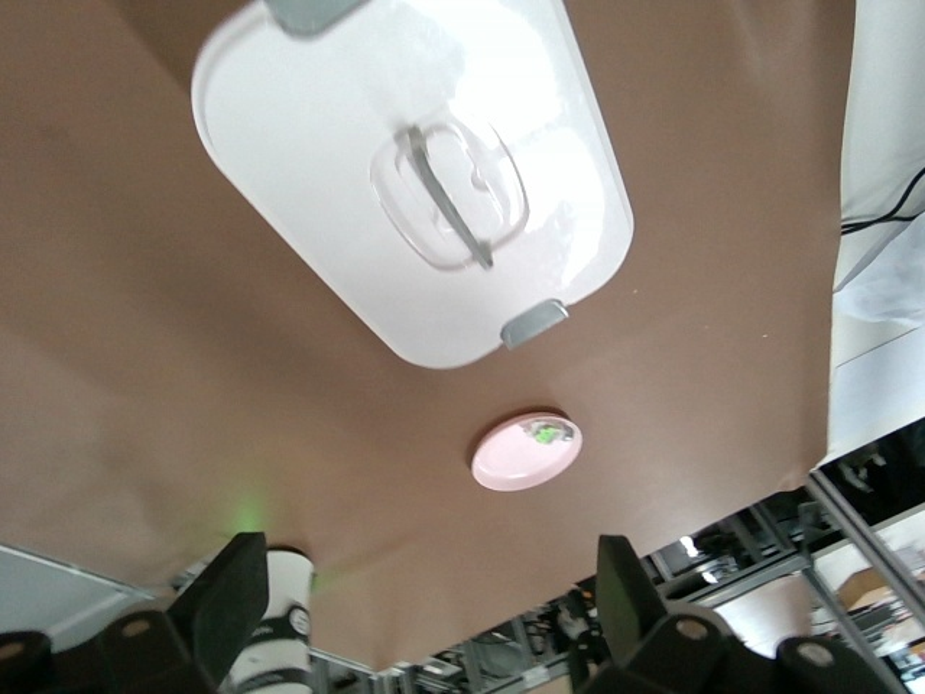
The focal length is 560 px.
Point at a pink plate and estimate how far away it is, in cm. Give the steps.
Pixel: (528, 448)
Edges: (475, 476), (576, 426)
Size in pixels = √((576 − 475)² + (476 − 426)²) = 113 px
Physical size ≈ 18.1 cm
Distance = focal length × physical size ÷ size in pixels = 560 × 18.1 ÷ 113 = 89.7 cm
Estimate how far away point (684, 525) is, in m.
1.296
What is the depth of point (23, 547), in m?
0.760
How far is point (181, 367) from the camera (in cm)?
62.9
